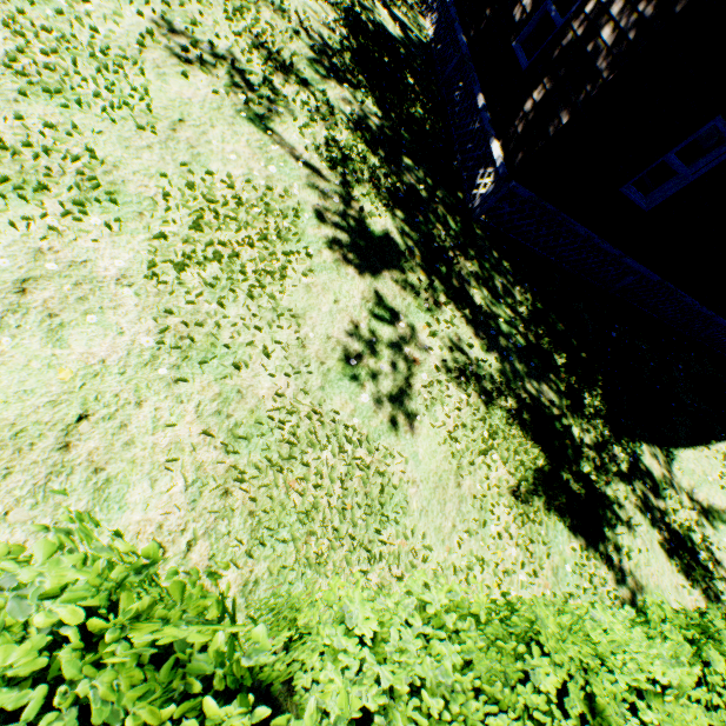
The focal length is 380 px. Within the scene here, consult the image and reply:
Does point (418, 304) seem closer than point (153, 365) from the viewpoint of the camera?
No

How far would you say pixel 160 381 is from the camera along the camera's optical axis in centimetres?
337

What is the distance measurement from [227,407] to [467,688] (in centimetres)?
277

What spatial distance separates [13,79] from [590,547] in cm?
902

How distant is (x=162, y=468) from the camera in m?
3.09

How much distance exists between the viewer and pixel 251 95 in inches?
229

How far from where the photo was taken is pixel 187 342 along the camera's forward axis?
3.65 meters

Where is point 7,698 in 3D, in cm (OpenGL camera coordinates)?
(-78, -74, -82)

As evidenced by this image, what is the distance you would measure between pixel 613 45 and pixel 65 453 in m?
8.66

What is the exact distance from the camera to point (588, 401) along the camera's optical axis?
7199mm

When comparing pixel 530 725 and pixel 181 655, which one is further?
pixel 530 725

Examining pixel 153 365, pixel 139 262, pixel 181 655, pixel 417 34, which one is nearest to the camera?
pixel 181 655

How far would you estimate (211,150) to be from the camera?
4.89 meters

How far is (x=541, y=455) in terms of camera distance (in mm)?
5723

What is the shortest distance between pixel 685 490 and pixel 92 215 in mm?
10805

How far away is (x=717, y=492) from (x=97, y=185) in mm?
11896

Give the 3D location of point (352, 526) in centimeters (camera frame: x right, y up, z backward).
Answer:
(-11, -162, -372)

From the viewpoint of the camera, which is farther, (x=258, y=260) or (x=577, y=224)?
(x=577, y=224)

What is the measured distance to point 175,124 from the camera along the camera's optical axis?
4765mm

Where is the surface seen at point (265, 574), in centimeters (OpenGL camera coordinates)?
(-83, -179, -315)

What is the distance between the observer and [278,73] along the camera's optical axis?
646 centimetres

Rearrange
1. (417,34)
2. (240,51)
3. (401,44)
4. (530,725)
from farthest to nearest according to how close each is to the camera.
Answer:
(417,34) > (401,44) > (240,51) > (530,725)

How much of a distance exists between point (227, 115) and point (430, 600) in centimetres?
624
